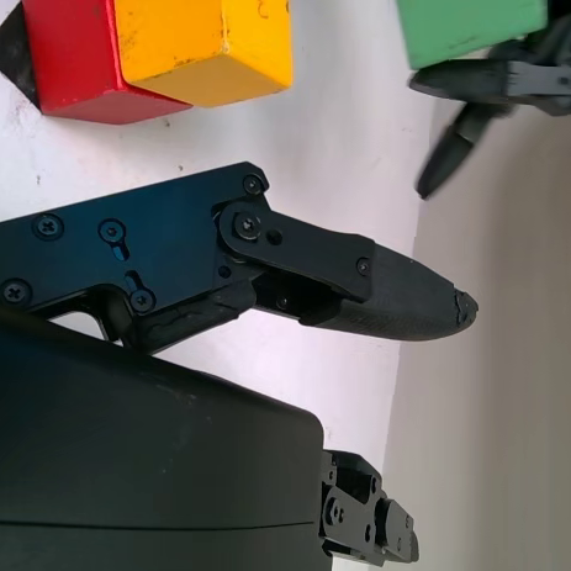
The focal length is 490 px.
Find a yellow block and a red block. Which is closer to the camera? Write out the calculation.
Yellow block: pixel (199, 52), depth ~ 16.1 cm
Red block: pixel (72, 33), depth ~ 18.2 cm
Compare the depths: 16.1 < 18.2
Closer to the camera: yellow block
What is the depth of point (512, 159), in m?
0.981
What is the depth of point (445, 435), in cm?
77.2
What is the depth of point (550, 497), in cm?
67.6
